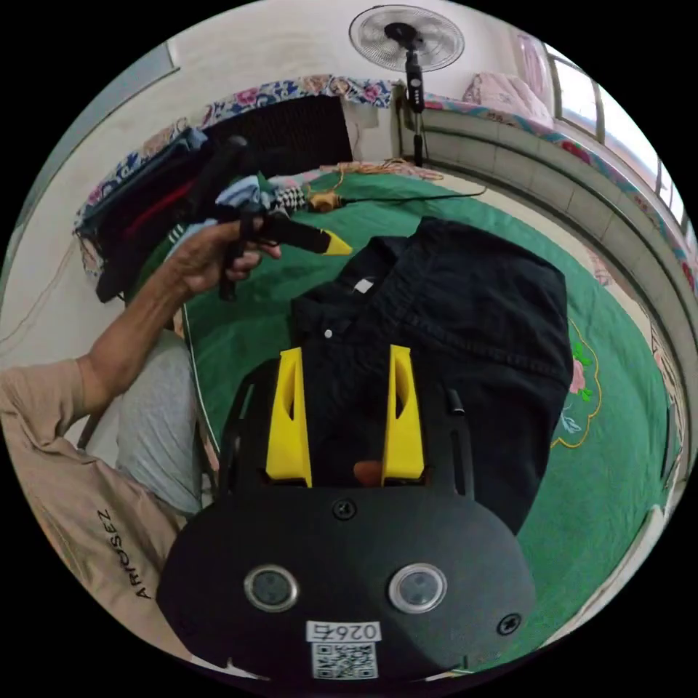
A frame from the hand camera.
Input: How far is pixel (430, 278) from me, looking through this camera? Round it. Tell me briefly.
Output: The scene depth at pixel (430, 278) is 22cm.
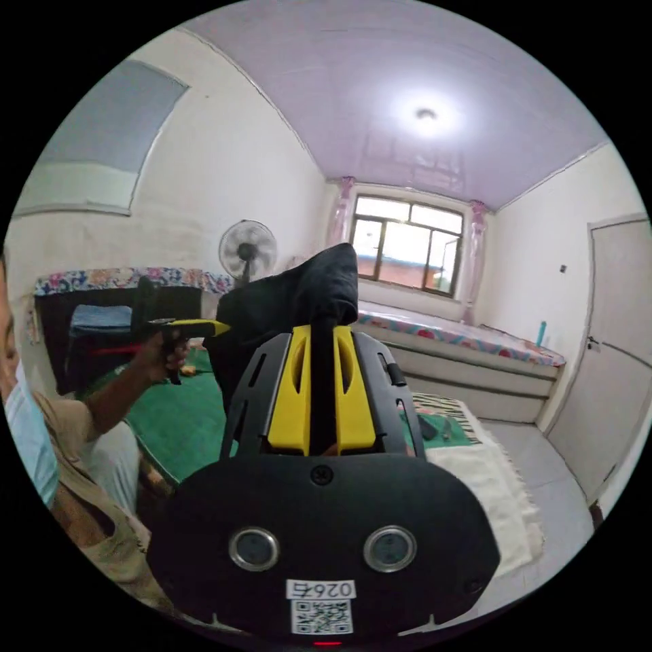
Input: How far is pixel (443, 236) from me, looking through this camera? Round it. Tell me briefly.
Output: The scene depth at pixel (443, 236) is 274cm.
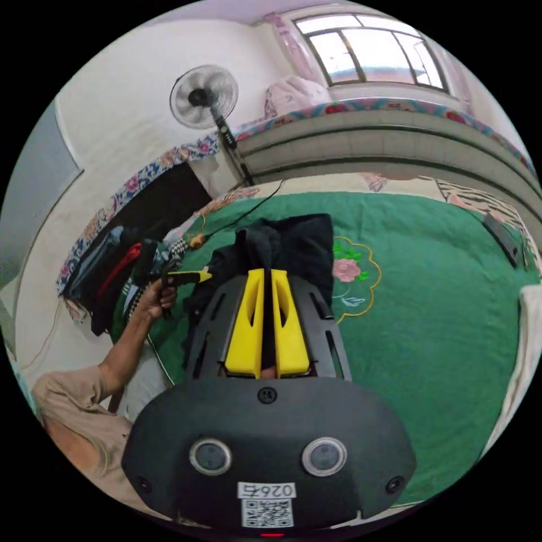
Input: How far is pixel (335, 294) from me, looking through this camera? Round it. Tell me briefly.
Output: The scene depth at pixel (335, 294) is 26cm.
